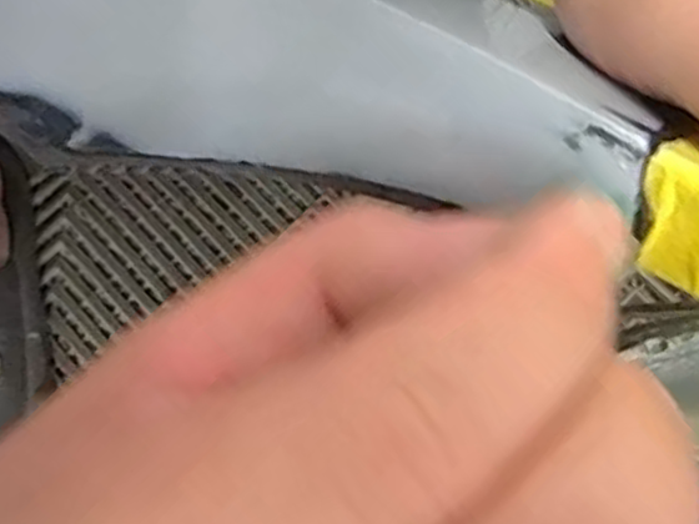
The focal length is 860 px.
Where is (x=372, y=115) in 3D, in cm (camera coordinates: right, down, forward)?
(0.4, -2.3, 13.6)

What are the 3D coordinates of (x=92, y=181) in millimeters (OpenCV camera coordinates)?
(-192, -62, 662)

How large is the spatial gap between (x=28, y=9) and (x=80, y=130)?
0.023 m

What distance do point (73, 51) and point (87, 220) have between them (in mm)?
525

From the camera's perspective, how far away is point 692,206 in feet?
0.373

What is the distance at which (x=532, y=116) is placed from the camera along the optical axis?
0.122m

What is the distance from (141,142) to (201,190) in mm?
504

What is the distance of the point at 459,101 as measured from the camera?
12.7 centimetres

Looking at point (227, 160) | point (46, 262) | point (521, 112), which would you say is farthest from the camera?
point (46, 262)

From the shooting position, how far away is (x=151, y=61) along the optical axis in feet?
0.483

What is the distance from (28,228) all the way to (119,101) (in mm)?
527

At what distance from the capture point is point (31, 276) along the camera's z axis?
2.072 ft

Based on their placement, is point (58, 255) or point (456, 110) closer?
point (456, 110)

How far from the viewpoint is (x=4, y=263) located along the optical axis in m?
0.605

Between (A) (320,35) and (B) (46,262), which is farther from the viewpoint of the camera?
(B) (46,262)

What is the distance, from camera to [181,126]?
152 mm

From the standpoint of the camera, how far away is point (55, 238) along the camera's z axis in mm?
654

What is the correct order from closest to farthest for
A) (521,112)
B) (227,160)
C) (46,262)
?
1. (521,112)
2. (227,160)
3. (46,262)

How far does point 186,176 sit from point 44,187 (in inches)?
4.31

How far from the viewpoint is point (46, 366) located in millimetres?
614

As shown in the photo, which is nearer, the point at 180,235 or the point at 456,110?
the point at 456,110

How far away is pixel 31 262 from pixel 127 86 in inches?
20.57

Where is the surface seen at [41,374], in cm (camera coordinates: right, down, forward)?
(-20.7, 7.5, 60.8)
